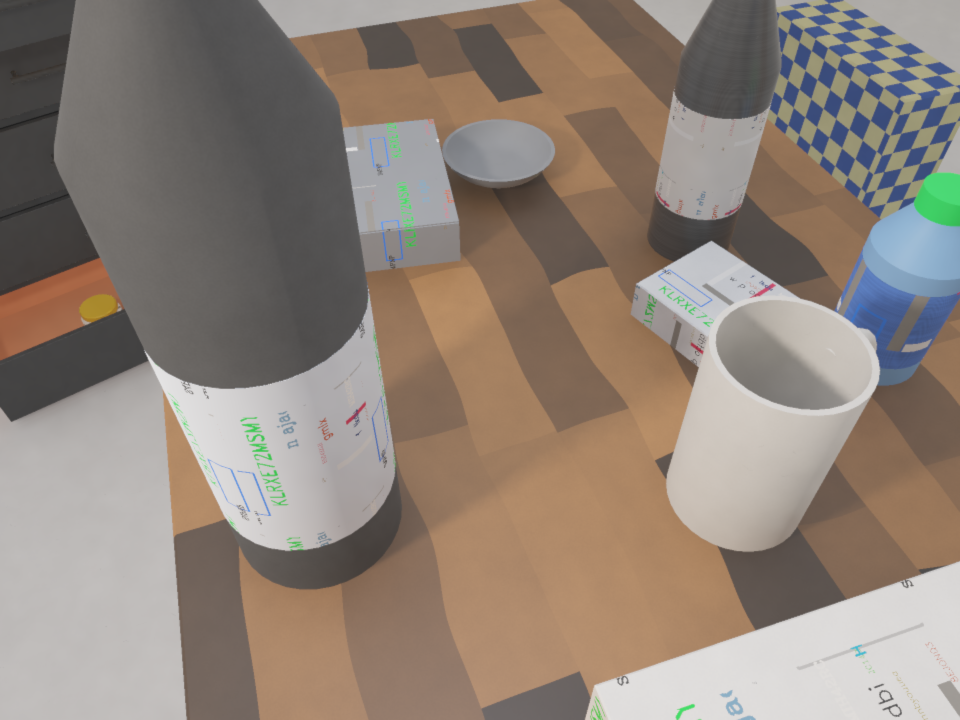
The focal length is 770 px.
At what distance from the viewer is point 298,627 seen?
37.2 centimetres

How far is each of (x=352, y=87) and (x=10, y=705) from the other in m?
1.03

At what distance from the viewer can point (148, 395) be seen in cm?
152.7

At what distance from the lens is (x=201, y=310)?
0.24 metres

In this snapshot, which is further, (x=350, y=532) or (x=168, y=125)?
(x=350, y=532)

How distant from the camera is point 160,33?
20.0cm

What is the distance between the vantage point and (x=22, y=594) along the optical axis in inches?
48.99

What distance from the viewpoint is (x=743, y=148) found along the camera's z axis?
48.3 centimetres

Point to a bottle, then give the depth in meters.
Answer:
[908,277], 0.415 meters

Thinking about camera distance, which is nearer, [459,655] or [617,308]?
[459,655]

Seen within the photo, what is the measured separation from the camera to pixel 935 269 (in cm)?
40.8

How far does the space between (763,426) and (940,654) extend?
107mm

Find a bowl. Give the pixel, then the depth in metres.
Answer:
(498, 152), 0.644 metres

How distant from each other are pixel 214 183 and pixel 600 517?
0.28 meters

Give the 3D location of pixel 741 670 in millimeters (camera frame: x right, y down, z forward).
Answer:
(100, 118, 294)

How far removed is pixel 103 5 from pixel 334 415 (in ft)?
0.52

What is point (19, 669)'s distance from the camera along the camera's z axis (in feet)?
3.81

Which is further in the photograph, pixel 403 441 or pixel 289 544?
pixel 403 441

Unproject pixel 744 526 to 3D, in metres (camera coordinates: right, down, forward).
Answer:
(0.131, 0.082, 0.380)
